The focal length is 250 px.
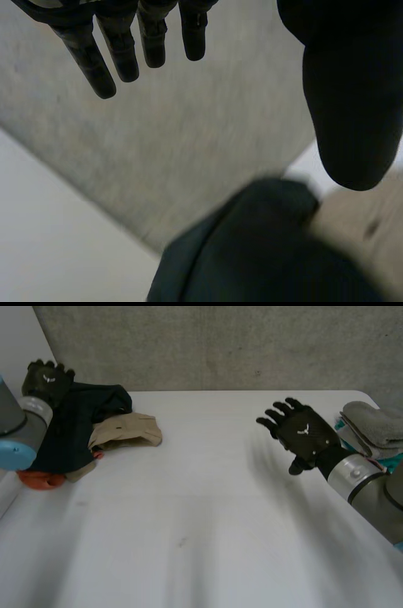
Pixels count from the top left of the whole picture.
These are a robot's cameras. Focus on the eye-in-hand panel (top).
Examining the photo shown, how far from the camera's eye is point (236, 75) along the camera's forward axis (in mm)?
540

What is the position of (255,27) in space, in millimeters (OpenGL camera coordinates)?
(115, 272, -530)

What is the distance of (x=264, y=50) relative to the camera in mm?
539

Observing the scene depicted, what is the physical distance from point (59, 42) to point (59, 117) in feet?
0.484

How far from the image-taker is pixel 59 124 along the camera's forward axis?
51.1 cm

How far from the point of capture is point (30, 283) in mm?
355

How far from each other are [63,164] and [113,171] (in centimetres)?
10.4

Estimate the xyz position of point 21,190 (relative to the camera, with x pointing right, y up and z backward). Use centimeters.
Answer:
(-32.1, -6.5, -43.5)

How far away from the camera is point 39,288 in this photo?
0.357 m

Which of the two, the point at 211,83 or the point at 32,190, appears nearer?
the point at 32,190

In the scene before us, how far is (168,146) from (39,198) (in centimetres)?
26.0

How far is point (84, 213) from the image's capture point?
0.491 m

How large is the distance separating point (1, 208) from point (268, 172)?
0.512 meters

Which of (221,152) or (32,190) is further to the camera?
(221,152)

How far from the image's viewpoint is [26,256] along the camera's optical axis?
0.365 m

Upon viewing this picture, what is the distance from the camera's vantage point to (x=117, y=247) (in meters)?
0.492
